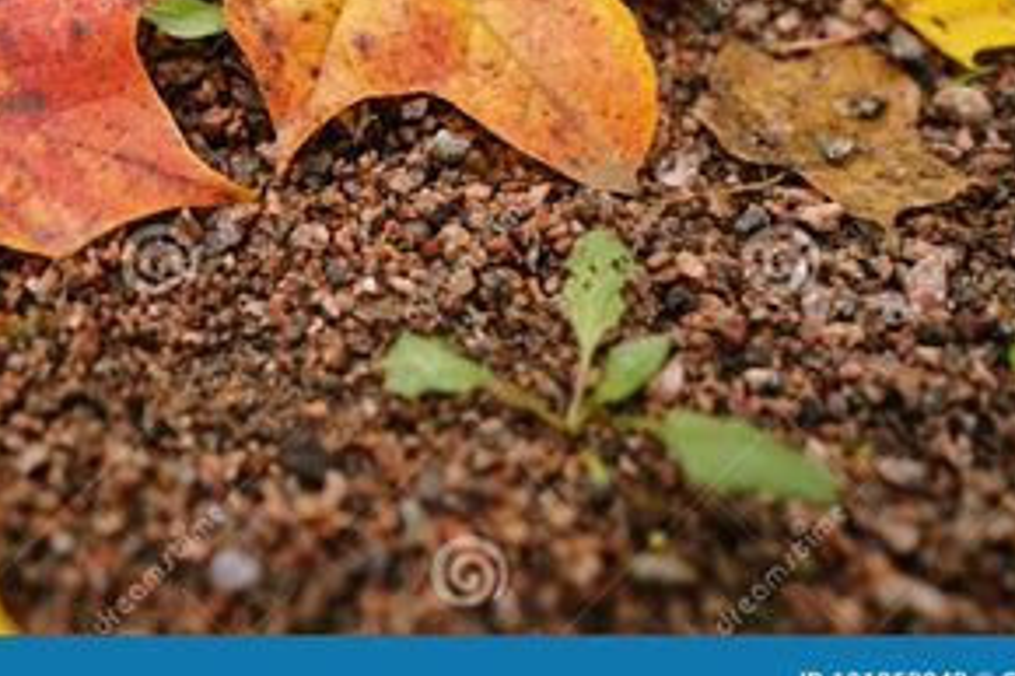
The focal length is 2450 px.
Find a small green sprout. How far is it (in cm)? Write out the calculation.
Position in the image: (614, 387)
Edge pixels: (404, 334), (834, 485)
Span in the image = √((834 - 404)² + (485 - 334)²) = 456 px
Actual span ≈ 5.8 cm
Depth = focal length × actual span / span in the image = 2450 × 5.8 / 456 = 31.2 cm
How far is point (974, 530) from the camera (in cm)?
30.2
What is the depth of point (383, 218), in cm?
34.1
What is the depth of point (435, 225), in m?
0.34
